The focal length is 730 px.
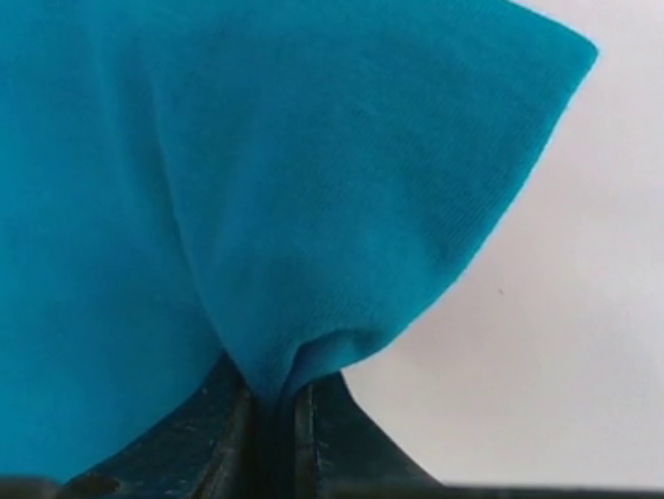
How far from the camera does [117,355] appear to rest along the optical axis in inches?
6.53

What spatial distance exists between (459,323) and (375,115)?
0.687 ft

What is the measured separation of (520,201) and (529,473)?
0.114m

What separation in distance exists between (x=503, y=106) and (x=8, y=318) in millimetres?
121

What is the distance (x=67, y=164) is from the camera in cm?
16.8

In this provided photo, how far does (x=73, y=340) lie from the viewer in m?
0.167

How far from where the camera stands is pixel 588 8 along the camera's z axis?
278 mm

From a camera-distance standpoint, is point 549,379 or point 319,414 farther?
point 549,379

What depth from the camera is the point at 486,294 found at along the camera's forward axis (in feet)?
1.042

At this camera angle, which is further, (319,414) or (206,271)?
(206,271)

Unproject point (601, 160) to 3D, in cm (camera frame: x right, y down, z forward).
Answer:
(10.1, -3.3, 27.7)

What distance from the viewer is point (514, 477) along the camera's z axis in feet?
1.021

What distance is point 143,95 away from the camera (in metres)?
0.155

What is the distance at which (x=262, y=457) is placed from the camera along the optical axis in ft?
0.354

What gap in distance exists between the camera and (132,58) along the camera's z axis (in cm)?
15.5

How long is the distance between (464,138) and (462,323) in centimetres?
20.4

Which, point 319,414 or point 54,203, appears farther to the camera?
point 54,203

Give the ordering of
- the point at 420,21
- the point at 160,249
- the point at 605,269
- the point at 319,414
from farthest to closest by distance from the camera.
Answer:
the point at 605,269, the point at 160,249, the point at 420,21, the point at 319,414

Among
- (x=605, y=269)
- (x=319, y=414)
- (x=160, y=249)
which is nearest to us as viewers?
(x=319, y=414)

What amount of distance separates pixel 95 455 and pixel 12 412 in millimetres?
23

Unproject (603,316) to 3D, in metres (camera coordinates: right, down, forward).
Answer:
(0.103, 0.025, 0.280)

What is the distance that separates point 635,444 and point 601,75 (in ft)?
0.453

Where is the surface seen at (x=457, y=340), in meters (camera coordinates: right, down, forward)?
(0.056, 0.041, 0.330)
